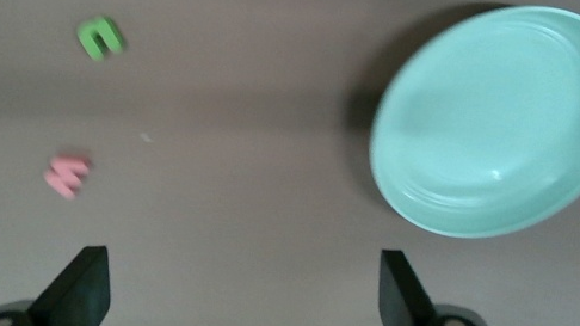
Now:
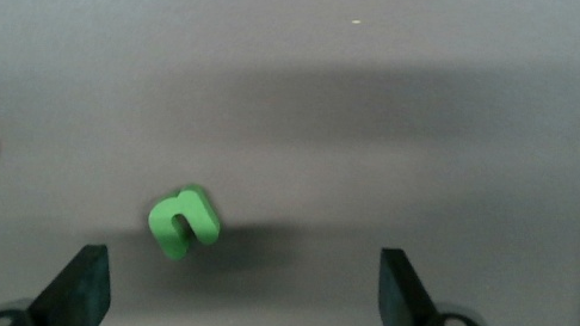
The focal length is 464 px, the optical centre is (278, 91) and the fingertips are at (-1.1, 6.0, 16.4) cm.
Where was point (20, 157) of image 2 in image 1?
out of view
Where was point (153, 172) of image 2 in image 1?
[79, 8]
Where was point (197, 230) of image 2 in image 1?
[108, 43]
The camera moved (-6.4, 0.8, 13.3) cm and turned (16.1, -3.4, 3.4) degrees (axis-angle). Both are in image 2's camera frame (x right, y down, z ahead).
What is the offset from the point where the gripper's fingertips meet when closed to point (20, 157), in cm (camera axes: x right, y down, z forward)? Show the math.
Match in image 1: out of view, so can't triangulate
Depth by eye ≈ 18.1 cm
Right of the camera = (x - centre x) * depth / focal length = (20 - 278) * 18.1 / 464 = -10.1 cm
Down from the camera = (y - centre y) * depth / focal length = (157 - 91) * 18.1 / 464 = 2.6 cm
From the fingertips = (right, down, depth) - fingertips = (-10.1, 2.6, 18.1) - (-1.1, 6.0, 16.4) = (-9.0, -3.4, 1.7) cm
Between the fingers? no
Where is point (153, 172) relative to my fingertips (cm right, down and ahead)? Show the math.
Match in image 1: (79, 8)
Lens distortion: small
With the camera's turn undone = (79, 8) rotated by (-16.1, 3.4, -3.4) degrees = (112, 151)
Shift in x = 112 - 153 = -41 px
Pixels from centre = 112 - 278 = -166 px
Depth = (focal length * move right - pixels from centre * move ahead) / shift = (464 * (-6.4) - (-166) * 13.3) / (-41) = (-2969.6 - (-2207.8)) / (-41) = -761.8 / (-41) = 18.6 cm
Right of the camera = (x - centre x) * depth / focal length = (153 - 278) * 18.6 / 464 = -5.0 cm
Down from the camera = (y - centre y) * depth / focal length = (172 - 91) * 18.6 / 464 = 3.2 cm
From the fingertips = (right, down, depth) - fingertips = (-5.0, 3.2, 18.6) - (-1.1, 6.0, 16.4) = (-3.9, -2.8, 2.2) cm
Between the fingers? no
